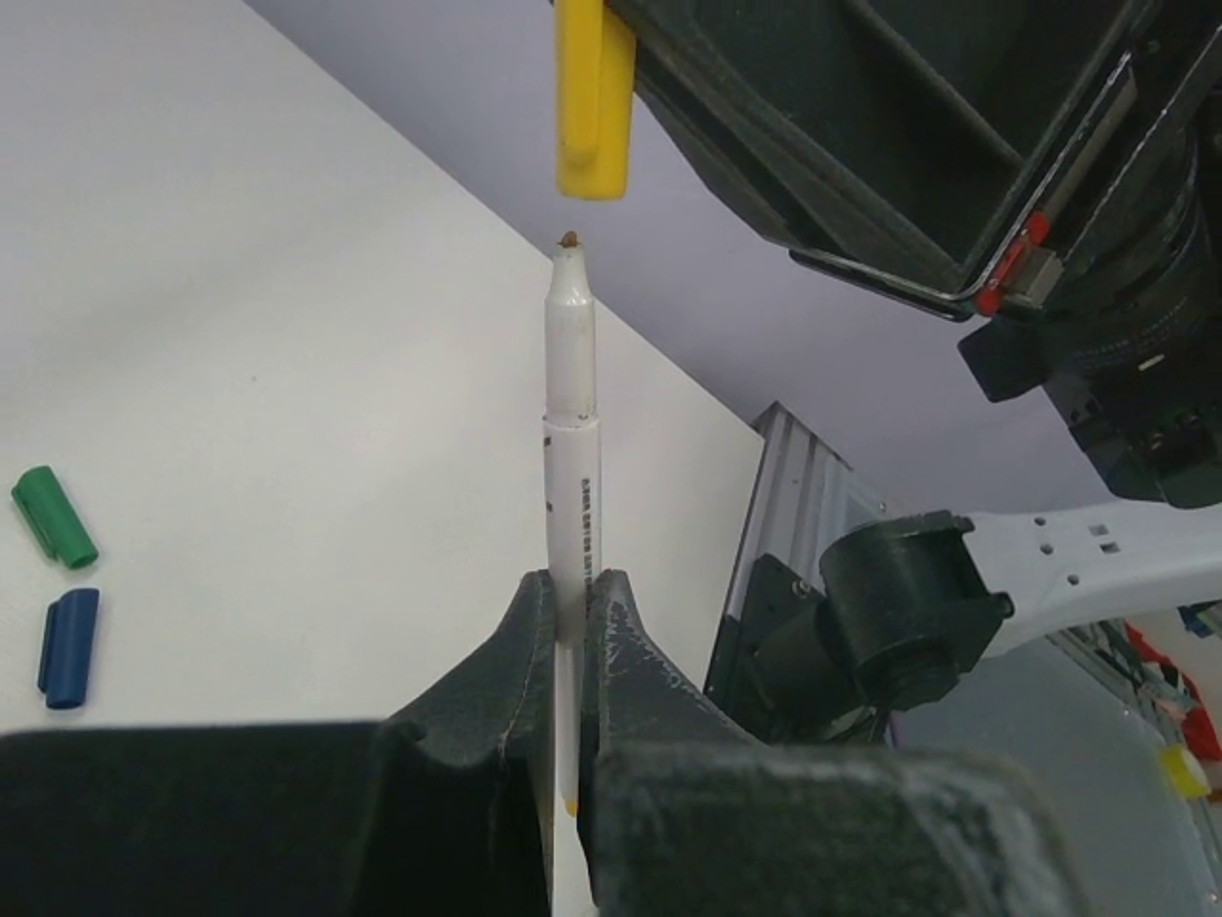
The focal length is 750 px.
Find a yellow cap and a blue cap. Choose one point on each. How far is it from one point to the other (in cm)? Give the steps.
Yellow cap: at (596, 46), depth ≈ 10.3 cm
Blue cap: at (73, 616), depth ≈ 26.0 cm
Offset in the image plane ≈ 22.1 cm
Depth offset = 26.0 - 10.3 = 15.7 cm
Distance = √(offset in the image plane² + depth offset²) = √(22.1² + 15.7²) = 27.1 cm
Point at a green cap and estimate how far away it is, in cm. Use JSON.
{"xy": [52, 520], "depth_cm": 27.4}
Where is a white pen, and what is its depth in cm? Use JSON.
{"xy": [569, 421], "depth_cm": 12.8}
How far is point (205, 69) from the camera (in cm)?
48.5
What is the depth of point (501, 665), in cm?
10.0
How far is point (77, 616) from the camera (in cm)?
26.1
